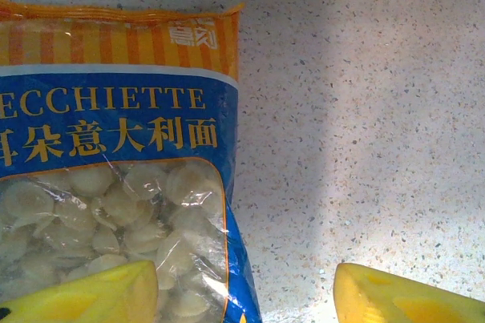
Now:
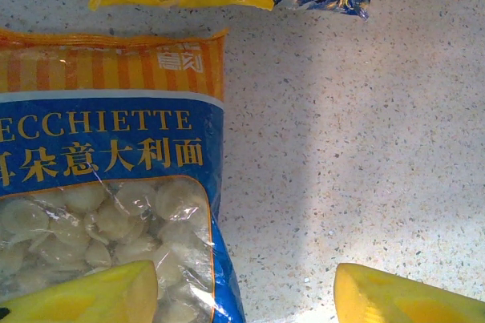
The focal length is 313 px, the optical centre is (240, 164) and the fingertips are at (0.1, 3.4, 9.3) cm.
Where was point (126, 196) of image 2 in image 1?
[135, 178]
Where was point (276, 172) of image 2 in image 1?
[291, 159]
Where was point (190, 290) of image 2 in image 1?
[202, 280]
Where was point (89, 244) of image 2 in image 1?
[96, 230]
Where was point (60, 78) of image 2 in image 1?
[65, 52]
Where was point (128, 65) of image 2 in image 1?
[138, 39]
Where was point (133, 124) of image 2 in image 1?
[143, 102]
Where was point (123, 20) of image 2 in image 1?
out of view
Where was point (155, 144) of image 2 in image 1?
[167, 124]
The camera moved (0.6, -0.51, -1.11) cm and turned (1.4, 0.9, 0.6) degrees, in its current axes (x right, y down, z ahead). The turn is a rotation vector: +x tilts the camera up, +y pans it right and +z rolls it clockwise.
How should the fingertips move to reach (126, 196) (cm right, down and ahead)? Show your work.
In image 1: (135, 178)
Lens distortion: small
Without the rotation = (135, 178) rotated by (-1.4, -0.9, -0.6) degrees = (130, 187)
Disparity in y = 187 − 196 = -9 px, too small to triangulate
Estimated depth ≈ 16.1 cm
Right of the camera = (x − centre x) × depth / focal length = (126 − 240) × 16.1 / 313 = -5.9 cm
Down from the camera = (y − centre y) × depth / focal length = (196 − 164) × 16.1 / 313 = 1.6 cm
From the fingertips = (right, down, depth) − fingertips = (-5.9, 1.6, 16.1) − (0.1, 3.4, 9.3) = (-6.0, -1.8, 6.8) cm
Between the fingers? no
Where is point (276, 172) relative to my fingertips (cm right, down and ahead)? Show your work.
In image 1: (291, 159)
Lens distortion: small
Without the rotation = (291, 159) rotated by (-1.4, -0.9, -0.6) degrees = (286, 166)
Disparity in x = 286 − 276 = 10 px
Pixels from centre = 286 − 240 = 46 px
Depth = (focal length × move right − pixels from centre × move ahead) / disparity = (313 × 0.6 − 46 × (-1.11)) / 10 = (187.8 − (-51.06)) / 10 = 238.86 / 10 = 23.9 cm
Right of the camera = (x − centre x) × depth / focal length = (276 − 240) × 23.9 / 313 = 2.7 cm
Down from the camera = (y − centre y) × depth / focal length = (172 − 164) × 23.9 / 313 = 0.6 cm
From the fingertips = (right, down, depth) − fingertips = (2.7, 0.6, 23.9) − (0.1, 3.4, 9.3) = (2.6, -2.8, 14.6) cm
Between the fingers? no
